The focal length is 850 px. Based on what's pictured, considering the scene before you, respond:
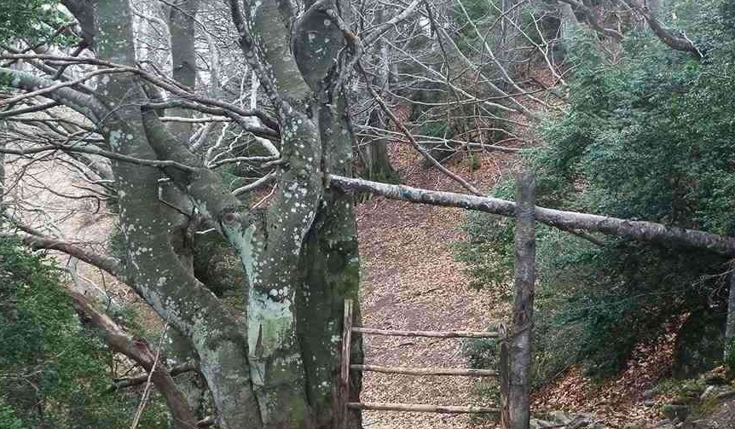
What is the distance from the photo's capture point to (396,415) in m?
14.5

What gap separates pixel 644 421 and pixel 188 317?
4.58 meters

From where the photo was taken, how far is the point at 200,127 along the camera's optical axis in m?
13.0

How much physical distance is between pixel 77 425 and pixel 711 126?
6465 millimetres

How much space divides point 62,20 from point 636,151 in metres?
6.09

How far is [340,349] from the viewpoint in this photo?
8.05 m

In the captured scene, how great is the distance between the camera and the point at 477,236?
13.3 metres

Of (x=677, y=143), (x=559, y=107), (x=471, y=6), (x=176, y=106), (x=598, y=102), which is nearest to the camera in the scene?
(x=176, y=106)

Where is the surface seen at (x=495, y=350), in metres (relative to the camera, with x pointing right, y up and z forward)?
(1.83, -1.93, 12.03)

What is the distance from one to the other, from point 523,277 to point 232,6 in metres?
3.58

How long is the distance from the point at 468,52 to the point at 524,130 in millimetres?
3500

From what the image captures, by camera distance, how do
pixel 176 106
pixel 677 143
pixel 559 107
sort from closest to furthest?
pixel 176 106, pixel 677 143, pixel 559 107

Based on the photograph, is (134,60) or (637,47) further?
(637,47)

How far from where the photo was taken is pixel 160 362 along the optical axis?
7.80 m

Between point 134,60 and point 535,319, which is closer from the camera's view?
point 134,60

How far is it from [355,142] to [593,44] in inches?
245

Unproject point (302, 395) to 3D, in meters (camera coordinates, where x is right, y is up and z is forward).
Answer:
(-0.57, -1.59, 7.43)

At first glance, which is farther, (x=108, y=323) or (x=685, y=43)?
(x=685, y=43)

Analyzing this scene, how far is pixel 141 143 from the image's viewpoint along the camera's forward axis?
737cm

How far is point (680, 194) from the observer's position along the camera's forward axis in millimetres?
9372

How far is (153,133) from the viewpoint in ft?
24.9

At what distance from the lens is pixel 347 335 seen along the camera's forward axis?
800 cm

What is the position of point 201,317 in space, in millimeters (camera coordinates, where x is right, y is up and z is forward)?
(-1432, -892, 7324)
